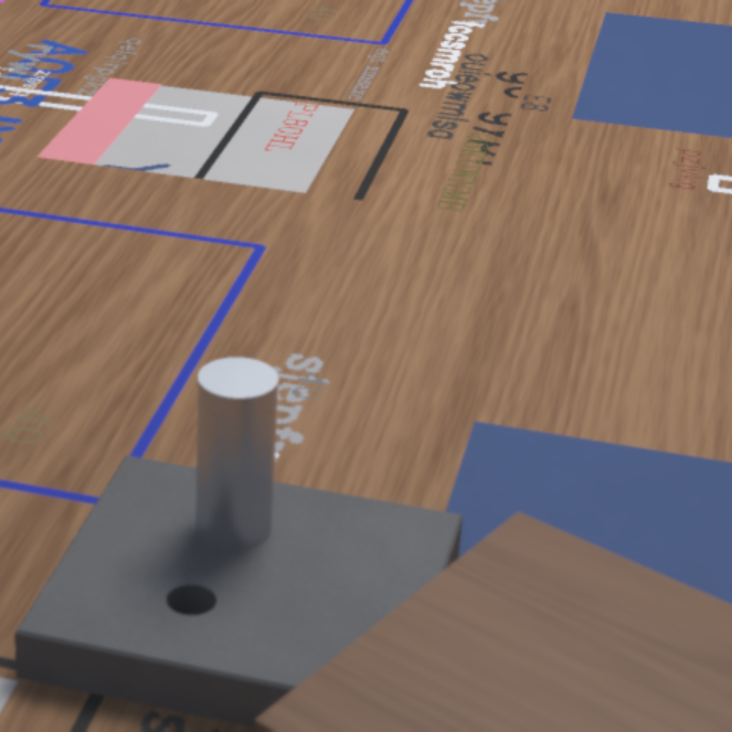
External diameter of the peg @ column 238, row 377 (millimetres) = 13
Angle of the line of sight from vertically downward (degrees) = 60
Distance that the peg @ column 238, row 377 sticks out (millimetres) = 29
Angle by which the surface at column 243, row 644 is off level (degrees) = 0
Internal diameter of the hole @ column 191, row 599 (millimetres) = 8
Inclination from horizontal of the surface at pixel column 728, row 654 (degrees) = 0
